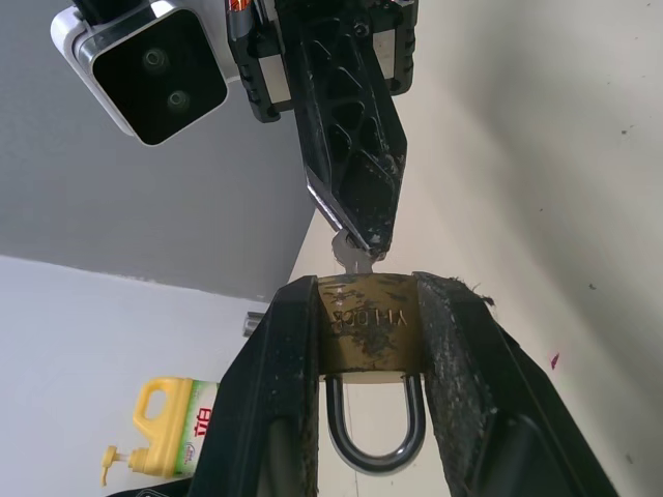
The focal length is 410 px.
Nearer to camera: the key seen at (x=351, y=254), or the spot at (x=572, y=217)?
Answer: key seen at (x=351, y=254)
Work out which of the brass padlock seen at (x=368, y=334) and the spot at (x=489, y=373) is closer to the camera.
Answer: spot at (x=489, y=373)
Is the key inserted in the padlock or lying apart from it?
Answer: It appears inserted, or at the keyhole.
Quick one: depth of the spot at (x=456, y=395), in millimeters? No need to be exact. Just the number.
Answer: 68
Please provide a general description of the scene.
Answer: Dark gripper fingers in the foreground hold a worn padlock, while another black robotic gripper holds a key at the lock. A device with a dark square face and two round lenses appears at the upper left. A pale, speckled surface extends across the right side, and a plastic bottle is visible at the lower left.
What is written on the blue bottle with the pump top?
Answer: The bottle with the pump top is yellow rather than blue, and its label bears red Chinese characters.
